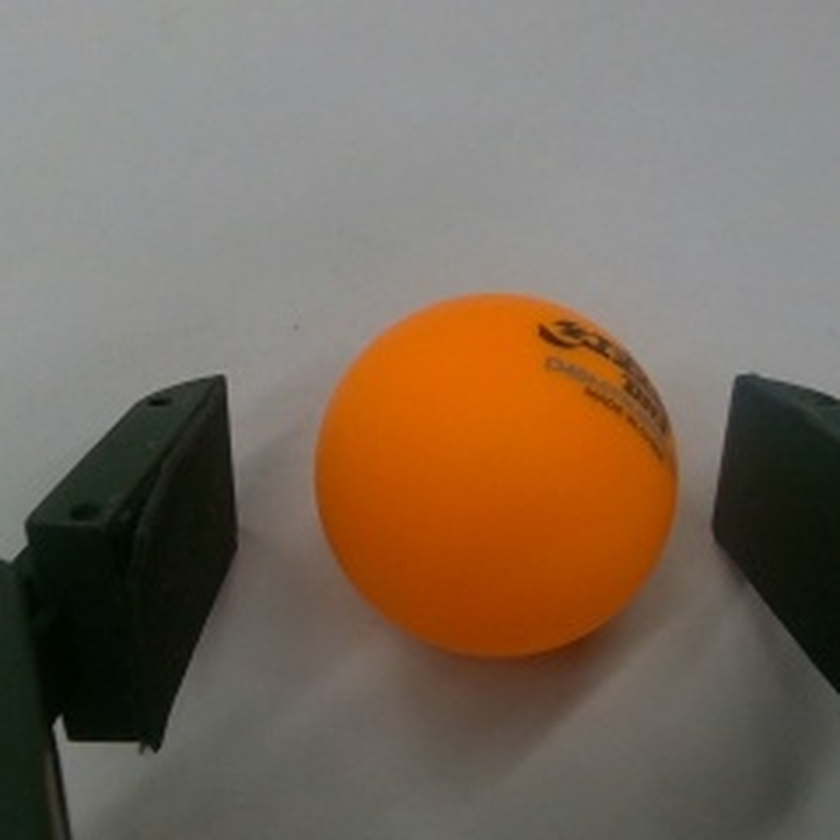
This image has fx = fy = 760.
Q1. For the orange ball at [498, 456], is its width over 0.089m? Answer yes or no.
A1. no

